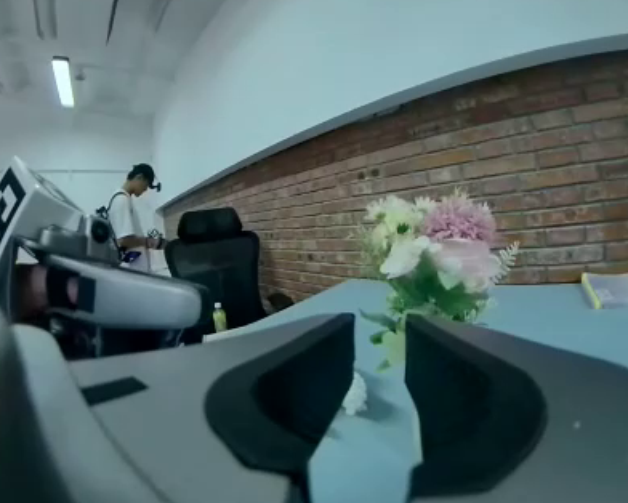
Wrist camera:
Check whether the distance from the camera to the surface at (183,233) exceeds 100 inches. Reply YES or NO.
NO.
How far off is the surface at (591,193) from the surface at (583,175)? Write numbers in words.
Two inches.
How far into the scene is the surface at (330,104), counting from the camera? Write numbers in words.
Thirty-three inches.
